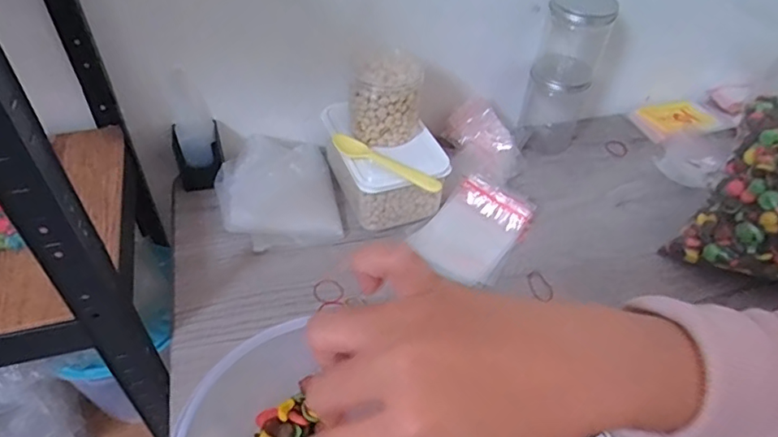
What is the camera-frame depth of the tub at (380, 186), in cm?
73.4
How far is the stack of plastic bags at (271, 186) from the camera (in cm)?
74.6
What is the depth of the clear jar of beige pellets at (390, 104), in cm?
70.5
